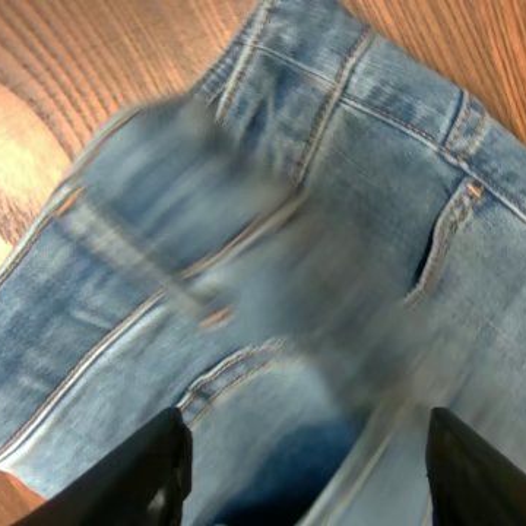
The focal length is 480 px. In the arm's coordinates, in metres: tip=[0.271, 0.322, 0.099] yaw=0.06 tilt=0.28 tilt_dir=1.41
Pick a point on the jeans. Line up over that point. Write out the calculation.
Jeans: at (307, 265)
Going straight down, the gripper lands at: (292, 297)
Gap right in the image ≈ 0.006 m
Gap up in the image ≈ 0.014 m
Image right, in the arm's axes = (cos(yaw), sin(yaw)) = (cos(0.06), sin(0.06)) = (0.998, 0.060)
Image up, in the arm's axes = (-sin(yaw), cos(yaw)) = (-0.060, 0.998)
Move = gap right · image right + gap up · image up = 0.006 · (0.998, 0.060) + 0.014 · (-0.060, 0.998) = (0.005, 0.014) m
New position = tip + move = (0.271, 0.322) + (0.005, 0.014) = (0.276, 0.336) m
Distance to move = √(0.005² + 0.014²) = 0.015 m
Lined up before moving (within 0.02 m)? 0.015 < 0.02, so yes
